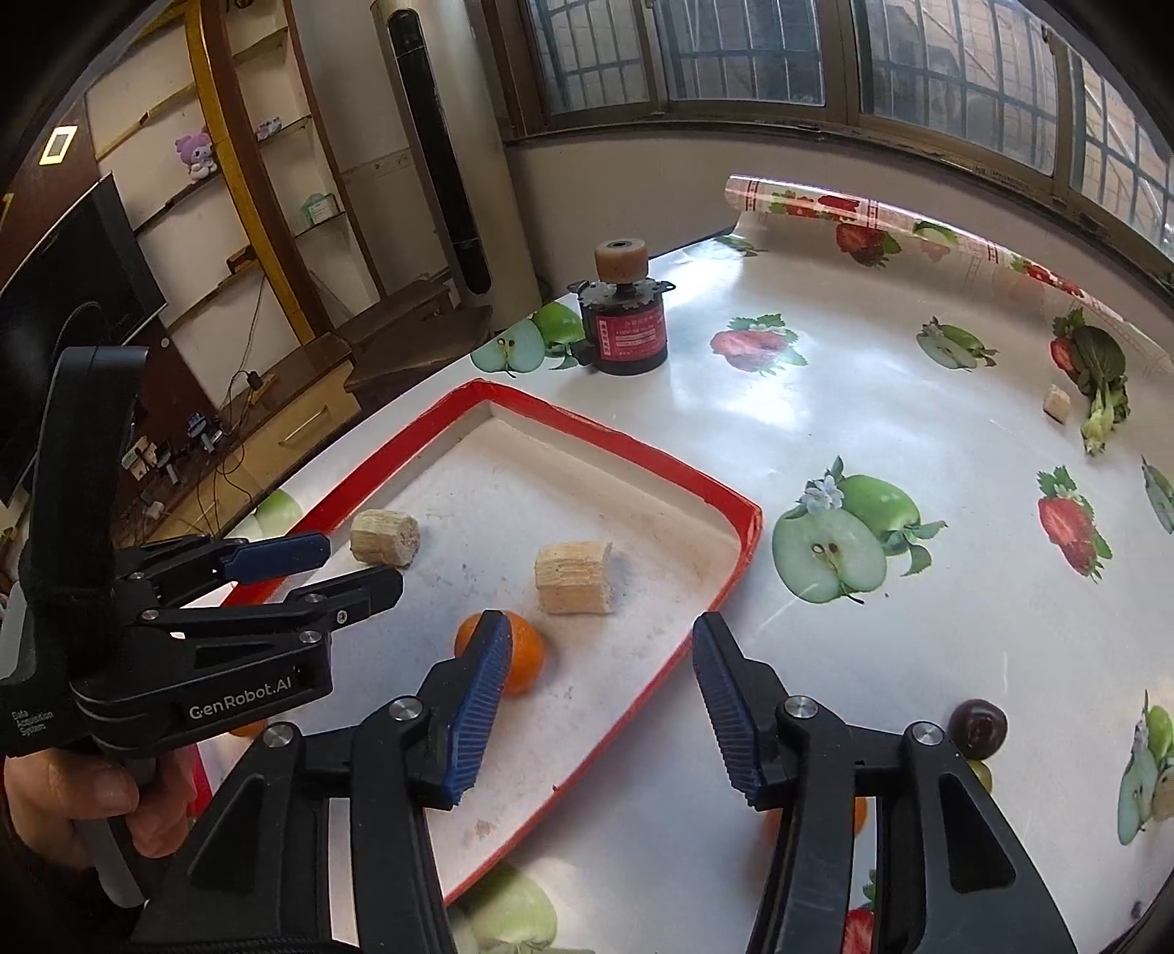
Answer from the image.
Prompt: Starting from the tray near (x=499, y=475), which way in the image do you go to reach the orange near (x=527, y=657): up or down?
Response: down

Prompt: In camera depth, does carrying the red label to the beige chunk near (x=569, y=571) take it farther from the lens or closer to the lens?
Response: closer

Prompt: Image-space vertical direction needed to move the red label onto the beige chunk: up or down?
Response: down

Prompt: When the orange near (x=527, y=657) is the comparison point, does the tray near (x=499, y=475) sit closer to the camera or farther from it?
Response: farther

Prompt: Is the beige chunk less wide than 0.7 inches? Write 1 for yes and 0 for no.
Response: 0

